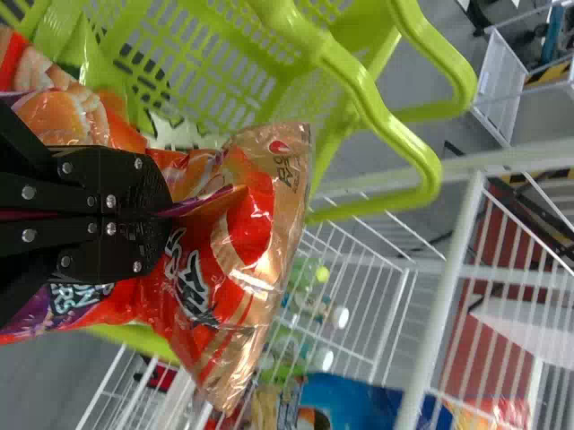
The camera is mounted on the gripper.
> Give me the range from the camera to the point at <499, 127>.
195.2cm.
> Is the point at <331, 415> in excess of 62cm from the lens?
No.
> Let me know the depth of the point at <78, 167>.
11.4cm.
> Judging from the image, how far is the point at <378, 417> from the point at <528, 73>?
254.2cm.
> Give me the range from the camera to the point at <470, 114>.
192.8cm.
> Which is at less depth: the point at <126, 262> or the point at <378, 417>?
The point at <126, 262>.
> Work out how far the point at <528, 73> is from the camera's viewpoint.
218.1cm.
